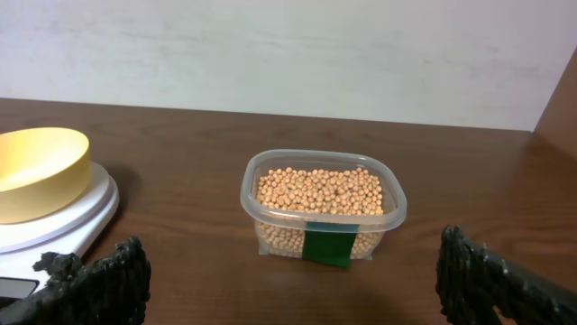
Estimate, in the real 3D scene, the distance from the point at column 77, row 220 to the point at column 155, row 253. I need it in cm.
Roughly 8.0 cm in a straight line.
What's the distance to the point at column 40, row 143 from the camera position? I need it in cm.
32.6 cm or so.
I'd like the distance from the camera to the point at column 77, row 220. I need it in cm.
I'd say 28.2 cm.
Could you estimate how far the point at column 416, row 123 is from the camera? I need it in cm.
Approximately 62.4 cm.
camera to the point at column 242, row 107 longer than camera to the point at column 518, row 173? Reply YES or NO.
YES.
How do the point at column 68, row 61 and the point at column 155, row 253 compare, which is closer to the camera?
The point at column 155, row 253 is nearer the lens.
